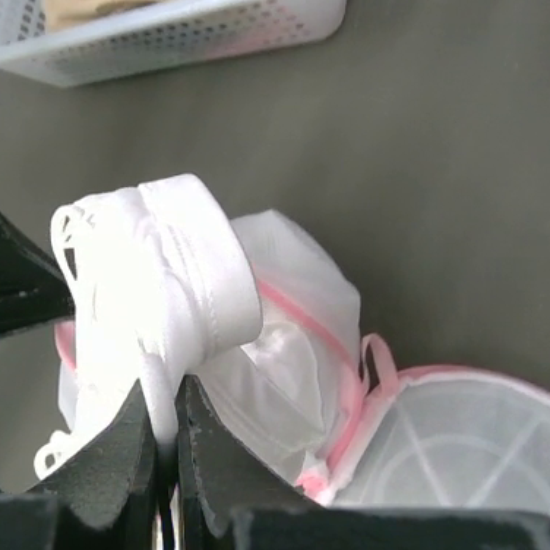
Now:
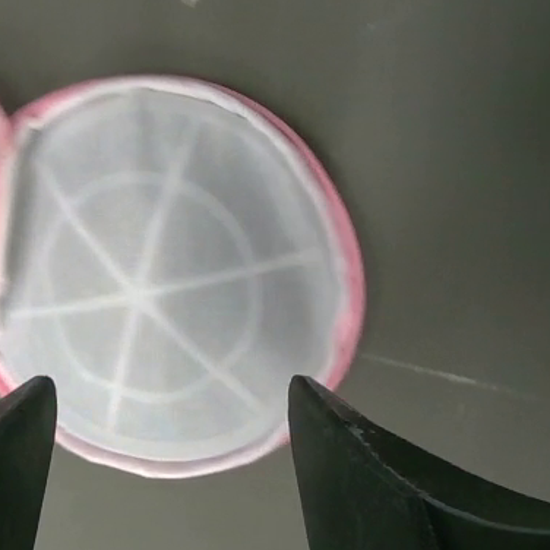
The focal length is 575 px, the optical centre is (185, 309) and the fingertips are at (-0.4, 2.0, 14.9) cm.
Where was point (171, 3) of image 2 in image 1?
[548, 334]
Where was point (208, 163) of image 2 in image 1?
[541, 452]
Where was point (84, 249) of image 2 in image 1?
[422, 479]
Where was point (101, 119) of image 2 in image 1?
[464, 394]
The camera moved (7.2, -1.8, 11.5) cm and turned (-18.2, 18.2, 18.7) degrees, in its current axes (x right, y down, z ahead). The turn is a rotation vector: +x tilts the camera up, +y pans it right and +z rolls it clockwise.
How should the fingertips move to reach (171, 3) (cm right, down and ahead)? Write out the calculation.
Match in image 1: (548, 334)
Lens distortion: small
Without the rotation = (548, 334) rotated by (18.2, -18.2, -18.7) degrees = (306, 74)
Disparity in x = 306 − 171 = 135 px
Pixels from centre = 306 − 185 = 121 px
Depth = (focal length × move right − pixels from centre × move ahead) ÷ disparity = (575 × 7.2 − 121 × 11.5) ÷ 135 = (4140 − 1391.5) ÷ 135 = 2748.5 ÷ 135 = 20.4 cm
Right of the camera = (x − centre x) × depth ÷ focal length = (171 − 185) × 20.4 ÷ 575 = -0.5 cm
Down from the camera = (y − centre y) × depth ÷ focal length = (3 − 309) × 20.4 ÷ 575 = -10.9 cm
Offset = (right, down, depth) − fingertips = (-0.5, -10.9, 20.4) − (-0.4, 2.0, 14.9) = (-0.1, -12.9, 5.5) cm
Between the fingers? no
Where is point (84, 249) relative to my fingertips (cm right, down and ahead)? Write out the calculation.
Match in image 1: (422, 479)
Lens distortion: small
Without the rotation = (422, 479) rotated by (18.2, -18.2, -18.7) degrees = (235, 240)
Disparity in x = 235 − 84 = 151 px
Pixels from centre = 235 − 185 = 50 px
Depth = (focal length × move right − pixels from centre × move ahead) ÷ disparity = (575 × 7.2 − 50 × 11.5) ÷ 151 = (4140 − 575) ÷ 151 = 3565 ÷ 151 = 23.6 cm
Right of the camera = (x − centre x) × depth ÷ focal length = (84 − 185) × 23.6 ÷ 575 = -4.1 cm
Down from the camera = (y − centre y) × depth ÷ focal length = (249 − 309) × 23.6 ÷ 575 = -2.5 cm
Offset = (right, down, depth) − fingertips = (-4.1, -2.5, 23.6) − (-0.4, 2.0, 14.9) = (-3.7, -4.5, 8.7) cm
Between the fingers? no
